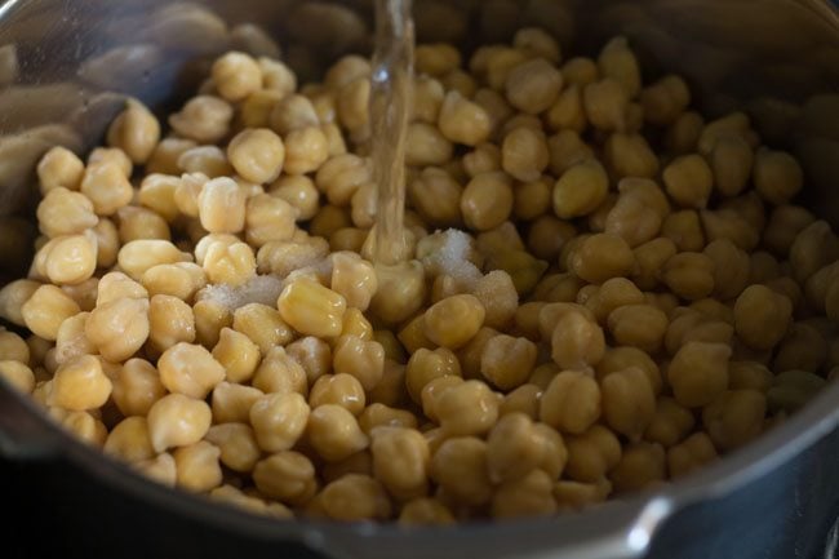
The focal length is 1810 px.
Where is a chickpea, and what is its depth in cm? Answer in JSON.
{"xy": [627, 402], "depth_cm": 34.4}
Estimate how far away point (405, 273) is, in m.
0.38
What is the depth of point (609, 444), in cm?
34.1
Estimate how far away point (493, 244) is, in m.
0.40
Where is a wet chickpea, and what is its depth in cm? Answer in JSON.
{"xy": [571, 402], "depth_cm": 34.2}
